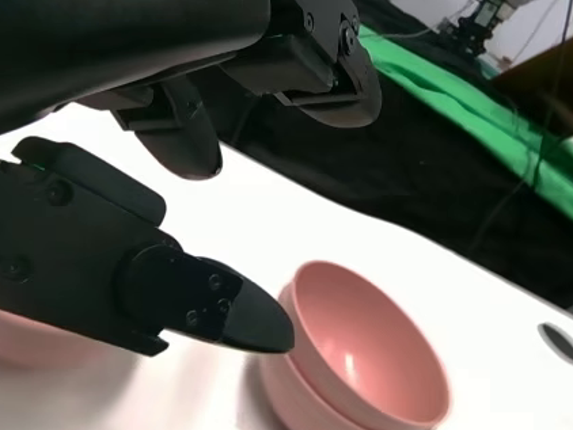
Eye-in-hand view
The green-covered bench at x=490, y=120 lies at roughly 943 mm from the camera.
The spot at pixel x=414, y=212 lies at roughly 976 mm from the camera.
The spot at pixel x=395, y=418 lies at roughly 286 mm from the camera.
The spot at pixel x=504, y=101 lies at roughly 1158 mm from the camera.
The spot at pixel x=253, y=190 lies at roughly 537 mm from the camera.
